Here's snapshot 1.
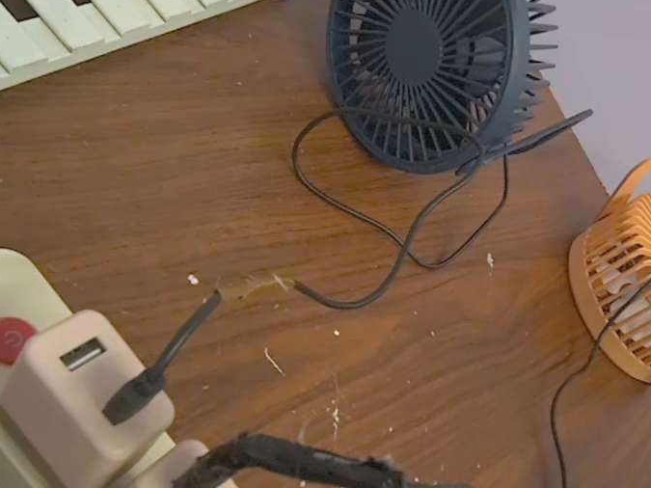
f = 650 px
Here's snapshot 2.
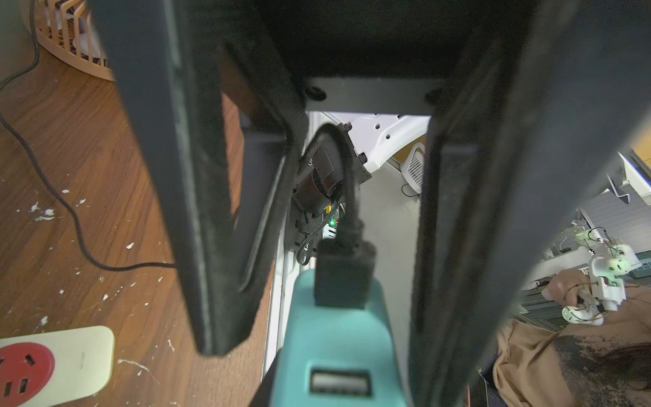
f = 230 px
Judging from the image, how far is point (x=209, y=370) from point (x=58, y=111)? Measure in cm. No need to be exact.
About 32 cm.

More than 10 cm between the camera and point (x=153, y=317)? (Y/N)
Y.

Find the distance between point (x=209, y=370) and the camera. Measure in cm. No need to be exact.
About 24 cm.

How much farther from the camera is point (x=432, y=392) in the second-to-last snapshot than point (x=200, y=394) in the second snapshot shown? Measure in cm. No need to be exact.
14 cm.

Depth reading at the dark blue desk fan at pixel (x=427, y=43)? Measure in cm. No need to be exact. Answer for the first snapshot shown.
About 38 cm.

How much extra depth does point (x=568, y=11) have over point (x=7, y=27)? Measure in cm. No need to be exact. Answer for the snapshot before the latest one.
About 36 cm.

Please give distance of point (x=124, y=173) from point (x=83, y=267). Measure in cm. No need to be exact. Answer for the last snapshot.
About 11 cm.

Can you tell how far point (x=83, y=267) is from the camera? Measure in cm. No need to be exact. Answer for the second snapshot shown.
About 22 cm.

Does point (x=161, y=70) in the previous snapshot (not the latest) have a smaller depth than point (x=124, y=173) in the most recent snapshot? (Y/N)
N.

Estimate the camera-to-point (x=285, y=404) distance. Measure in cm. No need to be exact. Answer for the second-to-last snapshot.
About 31 cm.

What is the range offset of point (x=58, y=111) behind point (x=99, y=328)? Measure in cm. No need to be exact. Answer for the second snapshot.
About 5 cm.

